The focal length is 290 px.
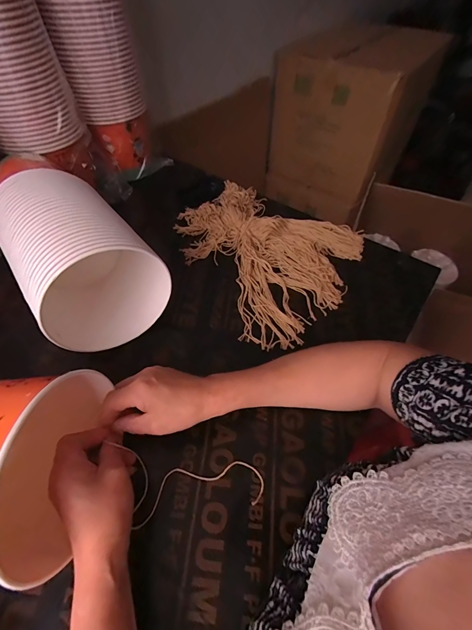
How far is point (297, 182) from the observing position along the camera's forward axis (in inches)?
52.74

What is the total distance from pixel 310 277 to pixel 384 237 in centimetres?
78.7

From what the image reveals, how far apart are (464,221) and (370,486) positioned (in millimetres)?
1061

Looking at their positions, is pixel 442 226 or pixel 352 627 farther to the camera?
pixel 442 226

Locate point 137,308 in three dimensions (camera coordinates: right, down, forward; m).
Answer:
(-0.149, -0.011, 0.443)

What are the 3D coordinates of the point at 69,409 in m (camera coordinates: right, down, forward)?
(-0.179, 0.101, 0.315)

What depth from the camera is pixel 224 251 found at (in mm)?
571

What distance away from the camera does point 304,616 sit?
200mm

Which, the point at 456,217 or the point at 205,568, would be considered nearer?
the point at 205,568

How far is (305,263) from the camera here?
20.84 inches

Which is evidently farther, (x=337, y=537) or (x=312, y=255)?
(x=312, y=255)

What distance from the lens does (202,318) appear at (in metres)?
0.465

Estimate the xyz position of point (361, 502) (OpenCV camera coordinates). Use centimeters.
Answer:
(10.0, 14.9, 23.4)

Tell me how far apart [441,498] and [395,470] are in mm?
44

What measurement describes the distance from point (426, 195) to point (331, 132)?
0.424 m

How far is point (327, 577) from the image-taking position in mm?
212

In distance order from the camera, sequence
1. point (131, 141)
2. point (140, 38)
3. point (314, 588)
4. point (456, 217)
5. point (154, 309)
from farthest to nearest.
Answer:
point (140, 38), point (456, 217), point (131, 141), point (154, 309), point (314, 588)

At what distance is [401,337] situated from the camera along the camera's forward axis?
0.459 meters

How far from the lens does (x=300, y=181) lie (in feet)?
4.368

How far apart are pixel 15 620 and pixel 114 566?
4.79 inches

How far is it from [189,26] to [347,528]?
1.492 meters

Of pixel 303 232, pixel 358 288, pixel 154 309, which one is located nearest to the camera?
pixel 154 309

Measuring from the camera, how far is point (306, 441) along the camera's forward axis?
35.4 cm
